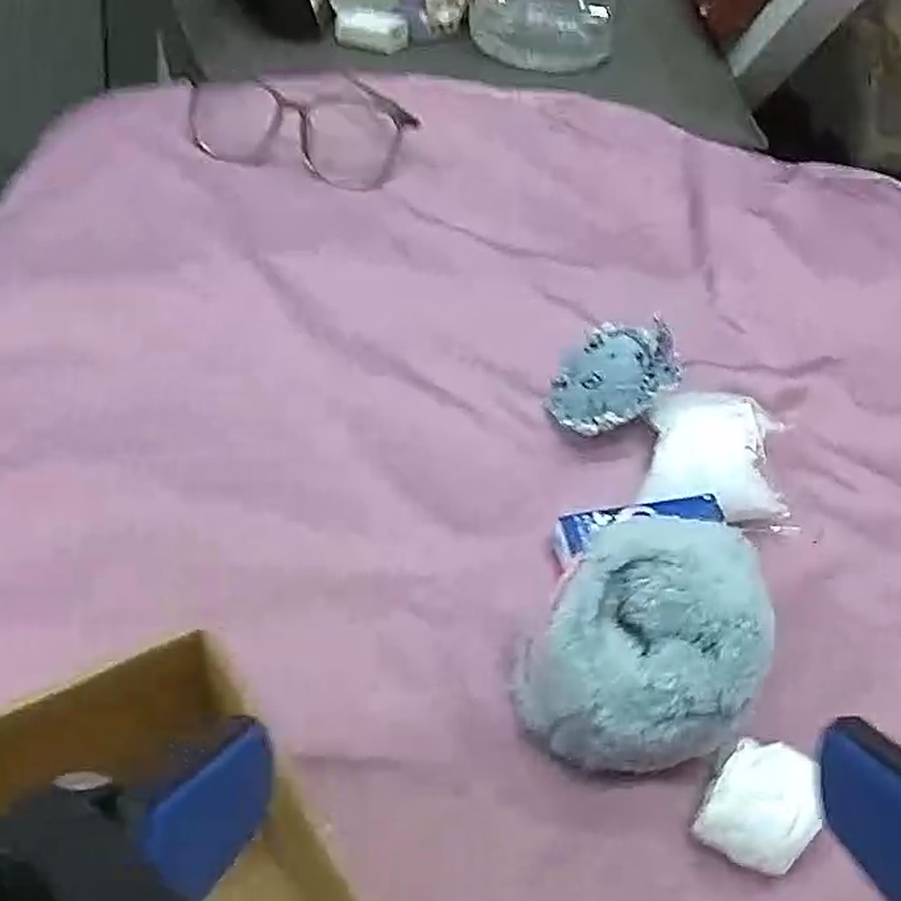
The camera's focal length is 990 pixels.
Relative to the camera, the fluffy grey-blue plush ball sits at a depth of 0.33 meters.
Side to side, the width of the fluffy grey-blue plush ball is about 0.07 meters.
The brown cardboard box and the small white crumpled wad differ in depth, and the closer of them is the brown cardboard box.
